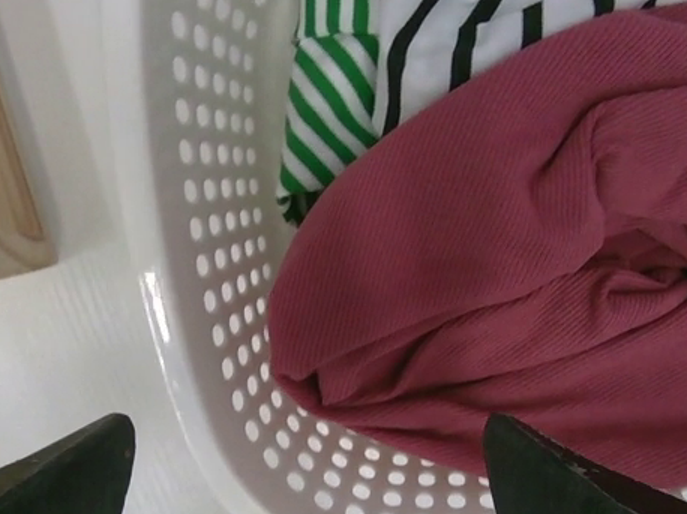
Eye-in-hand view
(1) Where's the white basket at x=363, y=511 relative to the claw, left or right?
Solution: right
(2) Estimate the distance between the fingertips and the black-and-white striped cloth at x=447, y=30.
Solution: 4.5 in
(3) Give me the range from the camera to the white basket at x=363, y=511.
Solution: 8.0 in
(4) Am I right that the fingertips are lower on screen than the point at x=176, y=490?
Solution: no
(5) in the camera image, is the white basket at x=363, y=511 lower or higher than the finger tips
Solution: lower
